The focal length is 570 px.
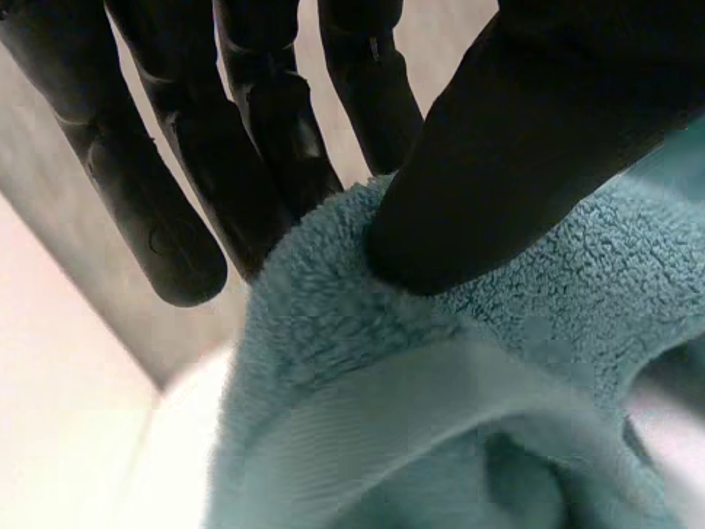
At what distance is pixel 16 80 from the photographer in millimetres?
641

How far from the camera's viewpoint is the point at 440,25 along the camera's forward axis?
2.266 feet

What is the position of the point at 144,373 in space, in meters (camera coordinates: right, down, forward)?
(-0.271, 0.143, 0.731)

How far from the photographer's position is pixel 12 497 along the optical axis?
1.378ft

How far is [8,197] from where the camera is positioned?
26.36 inches

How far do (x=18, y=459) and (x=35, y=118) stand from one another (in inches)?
15.62

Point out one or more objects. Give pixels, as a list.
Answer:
- towel (484, 424)

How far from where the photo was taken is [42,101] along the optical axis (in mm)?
650

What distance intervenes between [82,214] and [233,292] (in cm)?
20.5

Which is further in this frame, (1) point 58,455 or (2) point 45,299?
(2) point 45,299

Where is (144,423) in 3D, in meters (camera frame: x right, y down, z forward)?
(-0.245, 0.187, 0.657)

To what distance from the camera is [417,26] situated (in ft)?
2.255

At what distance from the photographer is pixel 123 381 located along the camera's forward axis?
0.672m

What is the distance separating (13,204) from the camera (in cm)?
67.3

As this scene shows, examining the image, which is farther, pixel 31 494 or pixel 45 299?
pixel 45 299

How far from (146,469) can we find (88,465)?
0.061m

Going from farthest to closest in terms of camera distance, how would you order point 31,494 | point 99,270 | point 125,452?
1. point 99,270
2. point 125,452
3. point 31,494

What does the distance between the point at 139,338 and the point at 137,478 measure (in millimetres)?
229
